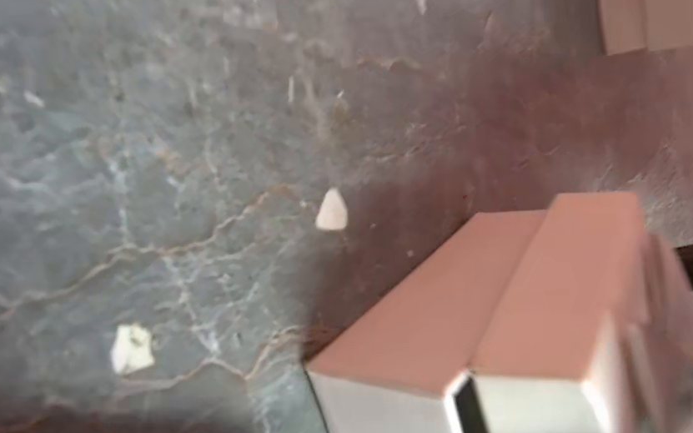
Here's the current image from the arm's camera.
From the camera's point of view, is the spot at [605, 124] more than 0.1 m away? True or false?
true

Determine whether the spot at [400, 52] or the spot at [566, 375] is closer to the camera. Answer in a sentence.
Between the spot at [400, 52] and the spot at [566, 375], the one closer to the camera is the spot at [566, 375].

Say the depth of the white jewelry box at [423, 414]. Measure in m. Answer in a sentence.
The camera sees the white jewelry box at [423, 414] at a depth of 0.092 m.

